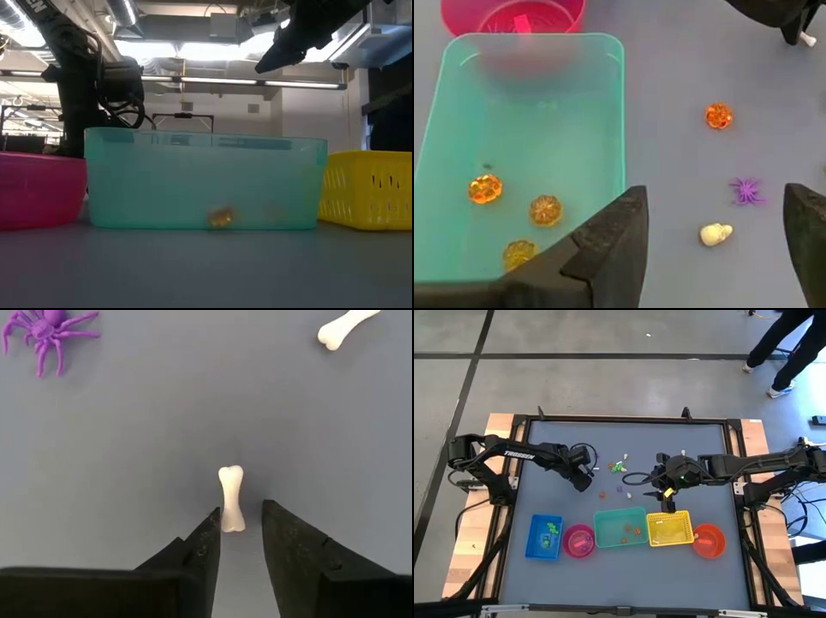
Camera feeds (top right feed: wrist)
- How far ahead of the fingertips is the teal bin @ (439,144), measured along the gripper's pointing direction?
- 14.2 cm.
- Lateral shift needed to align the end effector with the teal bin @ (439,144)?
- Left by 16.8 cm.
